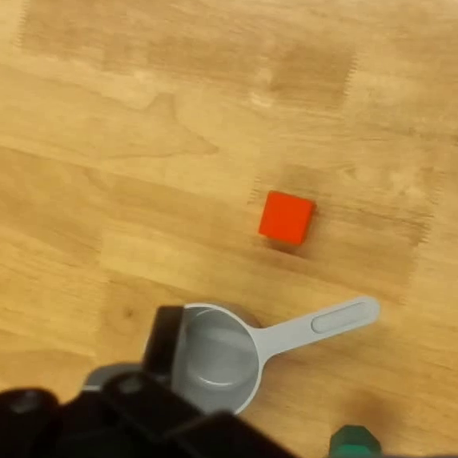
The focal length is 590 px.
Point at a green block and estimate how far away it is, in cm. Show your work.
Position in the image: (354, 440)
Edges: (330, 443), (379, 443)
Size in pixels = 379 − 330 = 49 px
Physical size ≈ 3.8 cm
Distance = focal length × physical size / size in pixels = 590 × 3.8 / 49 = 45.8 cm
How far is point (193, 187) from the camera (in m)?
0.46
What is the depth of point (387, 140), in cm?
42.9
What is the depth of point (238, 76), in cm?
44.8
